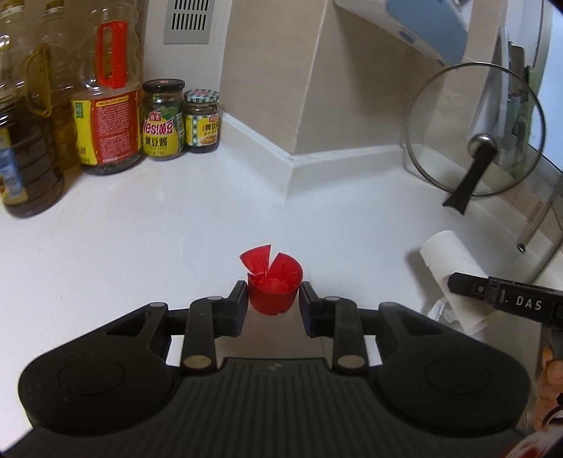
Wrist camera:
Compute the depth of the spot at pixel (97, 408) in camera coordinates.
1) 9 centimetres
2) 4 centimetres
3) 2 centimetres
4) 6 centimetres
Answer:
2
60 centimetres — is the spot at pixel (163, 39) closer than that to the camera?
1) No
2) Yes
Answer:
2
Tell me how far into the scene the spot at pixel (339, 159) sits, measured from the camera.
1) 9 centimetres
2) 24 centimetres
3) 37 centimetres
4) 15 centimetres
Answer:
3
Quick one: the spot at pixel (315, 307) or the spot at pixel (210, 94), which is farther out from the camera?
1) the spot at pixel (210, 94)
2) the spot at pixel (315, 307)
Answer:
1
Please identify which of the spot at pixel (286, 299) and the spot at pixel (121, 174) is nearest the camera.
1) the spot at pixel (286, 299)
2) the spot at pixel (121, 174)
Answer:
1
